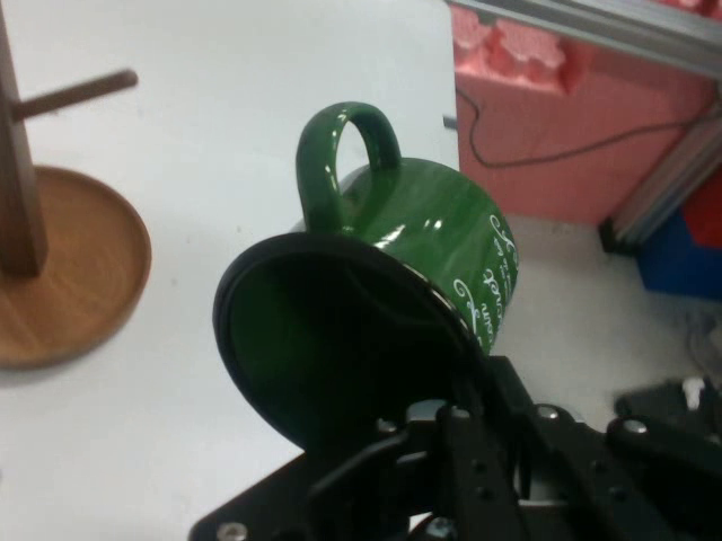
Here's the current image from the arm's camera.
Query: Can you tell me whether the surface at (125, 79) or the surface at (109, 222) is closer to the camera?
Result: the surface at (125, 79)
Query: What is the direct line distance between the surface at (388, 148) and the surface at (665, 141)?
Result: roughly 1204 mm
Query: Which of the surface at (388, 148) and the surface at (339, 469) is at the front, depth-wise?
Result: the surface at (339, 469)
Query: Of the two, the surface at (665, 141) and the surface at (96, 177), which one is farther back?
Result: the surface at (665, 141)
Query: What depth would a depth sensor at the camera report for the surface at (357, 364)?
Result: roughly 225 mm
